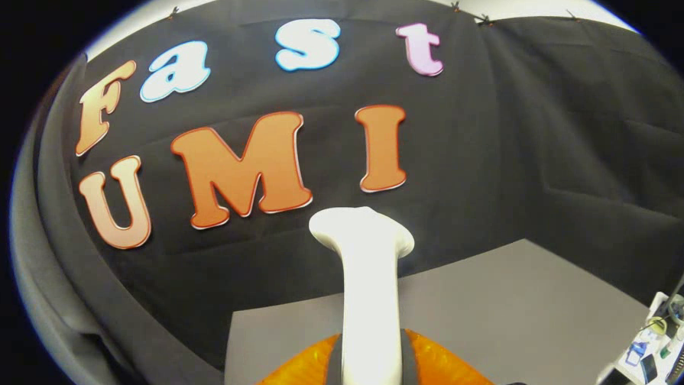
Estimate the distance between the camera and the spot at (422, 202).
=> About 899 millimeters.
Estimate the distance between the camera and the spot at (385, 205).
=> About 850 millimeters.
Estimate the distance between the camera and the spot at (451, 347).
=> About 186 millimeters.
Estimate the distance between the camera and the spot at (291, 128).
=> About 707 millimeters.
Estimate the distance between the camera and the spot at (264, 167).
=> About 701 millimeters.
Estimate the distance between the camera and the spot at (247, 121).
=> About 665 millimeters.
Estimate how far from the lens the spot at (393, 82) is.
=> About 779 millimeters.
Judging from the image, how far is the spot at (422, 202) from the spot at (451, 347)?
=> About 751 millimeters.
